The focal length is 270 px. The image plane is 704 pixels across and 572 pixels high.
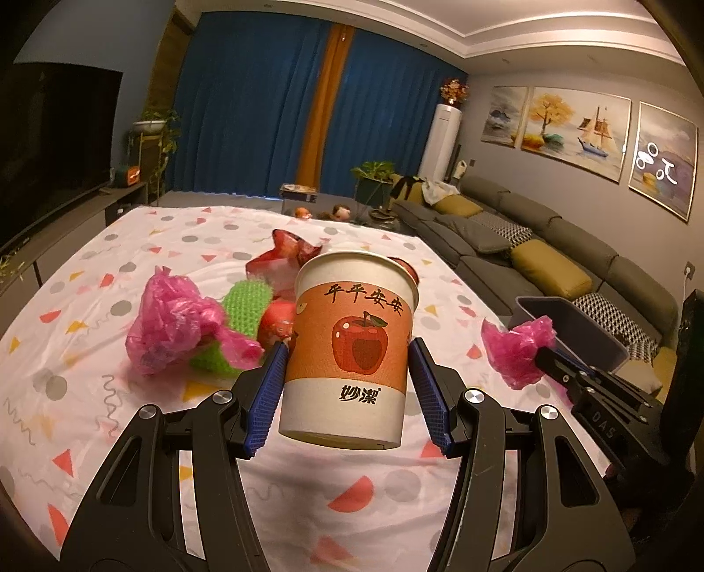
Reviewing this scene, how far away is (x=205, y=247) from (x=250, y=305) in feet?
0.728

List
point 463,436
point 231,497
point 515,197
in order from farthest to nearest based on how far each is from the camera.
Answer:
point 515,197, point 463,436, point 231,497

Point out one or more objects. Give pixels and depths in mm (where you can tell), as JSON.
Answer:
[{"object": "paper cup", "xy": [349, 347], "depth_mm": 99}, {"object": "counter", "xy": [110, 396]}]

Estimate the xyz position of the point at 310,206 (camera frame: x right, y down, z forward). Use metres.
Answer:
(-0.247, -0.473, 1.657)

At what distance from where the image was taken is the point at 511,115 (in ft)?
7.050

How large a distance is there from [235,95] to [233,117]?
290 mm

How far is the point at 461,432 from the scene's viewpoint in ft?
0.208

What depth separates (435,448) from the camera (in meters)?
0.200

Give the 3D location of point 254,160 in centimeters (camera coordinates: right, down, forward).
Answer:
(-111.9, -142.6, 282.7)

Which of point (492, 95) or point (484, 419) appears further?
point (492, 95)

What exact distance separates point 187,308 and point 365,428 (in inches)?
6.56

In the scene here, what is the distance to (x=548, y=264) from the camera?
1450mm

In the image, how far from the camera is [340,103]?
2.723m

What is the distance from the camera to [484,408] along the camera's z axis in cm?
6.7

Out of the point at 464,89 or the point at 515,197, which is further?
the point at 464,89

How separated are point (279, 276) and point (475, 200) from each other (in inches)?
110.39

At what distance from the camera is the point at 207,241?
43.8 cm

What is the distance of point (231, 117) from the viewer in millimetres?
2491
